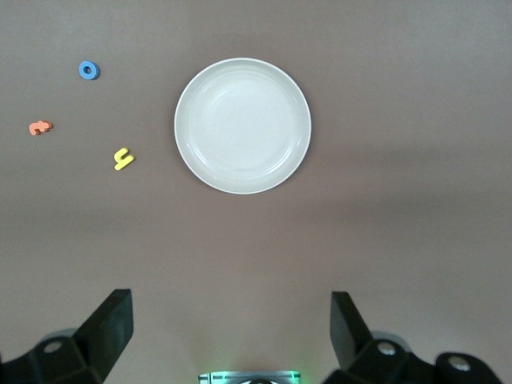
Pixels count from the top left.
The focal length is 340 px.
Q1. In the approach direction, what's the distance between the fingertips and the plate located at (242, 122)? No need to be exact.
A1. around 358 mm

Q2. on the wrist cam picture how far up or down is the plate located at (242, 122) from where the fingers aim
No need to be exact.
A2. up by 99 mm

